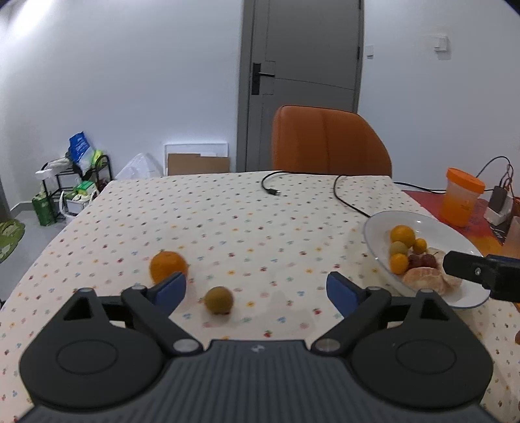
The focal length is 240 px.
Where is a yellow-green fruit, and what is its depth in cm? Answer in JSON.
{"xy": [219, 297], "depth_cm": 21.0}
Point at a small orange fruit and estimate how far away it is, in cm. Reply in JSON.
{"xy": [403, 234], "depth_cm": 28.9}
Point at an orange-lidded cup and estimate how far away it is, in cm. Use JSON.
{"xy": [464, 188], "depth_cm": 35.8}
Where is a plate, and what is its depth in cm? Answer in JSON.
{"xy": [441, 237], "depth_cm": 30.3}
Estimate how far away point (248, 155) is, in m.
1.711
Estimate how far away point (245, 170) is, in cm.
176.2
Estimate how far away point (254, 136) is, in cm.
164.8
